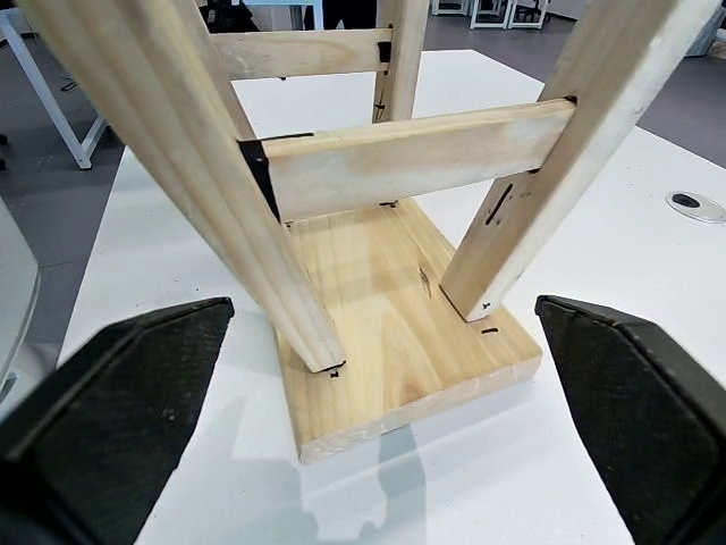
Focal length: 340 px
Guess how far the spot at <160, 55> is from the lens.
About 6.5 cm.
How far from the camera would you say the spot at <364, 153> is?
About 10.1 cm from the camera.
What distance separates the spot at <329, 402> from the camera?
Depth: 17.4 cm.
Please report the distance between the lens and the spot at <421, 140>.
Roughly 10.4 cm from the viewpoint.
The spot at <135, 386> — depth?
Approximately 6.2 cm.
